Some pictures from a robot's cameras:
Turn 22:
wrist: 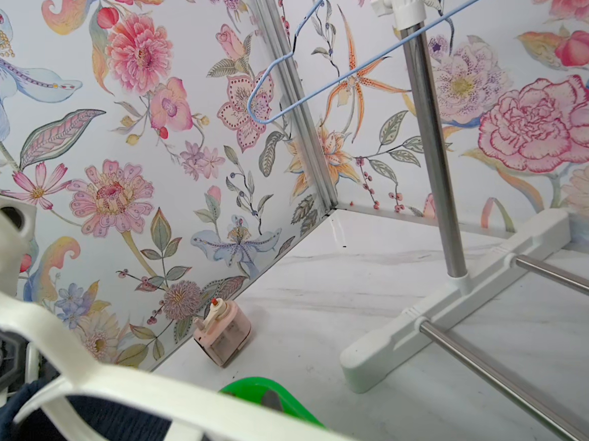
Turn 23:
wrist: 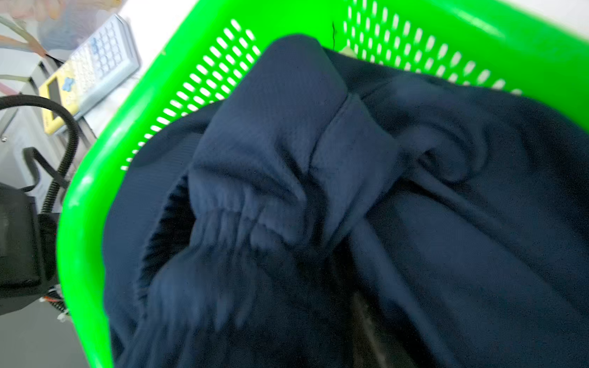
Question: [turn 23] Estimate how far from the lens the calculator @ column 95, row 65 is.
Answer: Approximately 30.2 cm

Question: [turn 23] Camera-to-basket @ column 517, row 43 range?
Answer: Approximately 8.8 cm

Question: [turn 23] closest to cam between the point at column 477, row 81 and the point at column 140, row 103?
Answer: The point at column 477, row 81

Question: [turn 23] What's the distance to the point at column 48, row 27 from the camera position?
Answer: Approximately 35.1 cm

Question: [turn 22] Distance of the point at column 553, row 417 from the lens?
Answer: Approximately 35.3 cm

